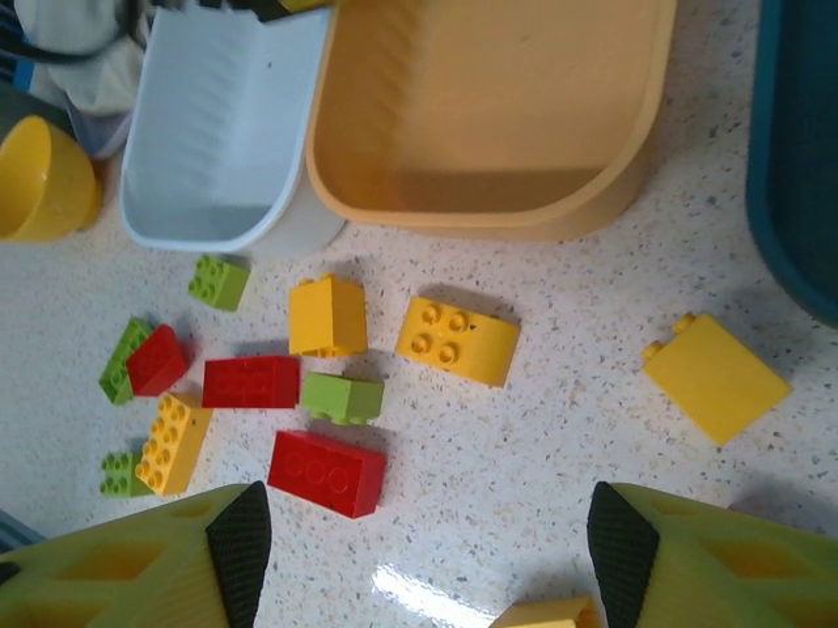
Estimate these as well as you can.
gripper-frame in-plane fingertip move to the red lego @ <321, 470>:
2in left, then 5in down
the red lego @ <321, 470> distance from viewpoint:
11in
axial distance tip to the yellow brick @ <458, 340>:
6in
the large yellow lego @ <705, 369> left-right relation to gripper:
right
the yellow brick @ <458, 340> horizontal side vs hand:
right
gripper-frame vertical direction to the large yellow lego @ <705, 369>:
down
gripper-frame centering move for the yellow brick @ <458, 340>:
1in right, then 2in down
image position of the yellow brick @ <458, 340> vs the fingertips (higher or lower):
higher
